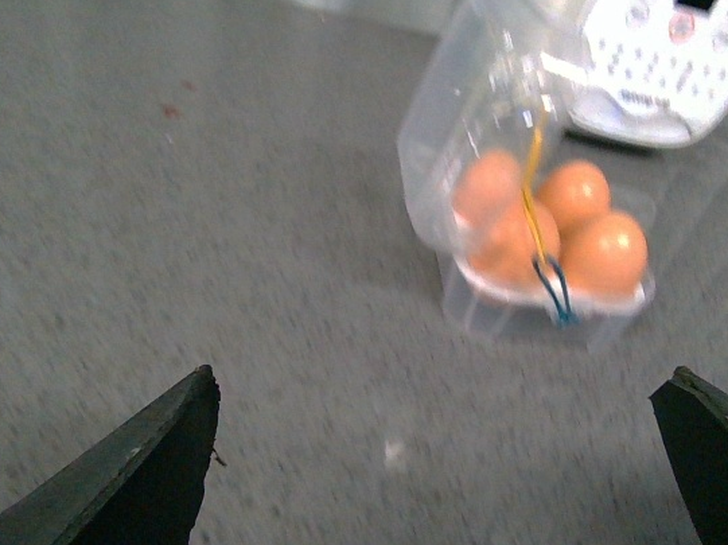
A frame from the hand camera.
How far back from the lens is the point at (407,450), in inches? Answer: 7.7in
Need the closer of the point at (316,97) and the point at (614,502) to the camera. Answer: the point at (614,502)
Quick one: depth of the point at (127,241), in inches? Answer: 10.2in
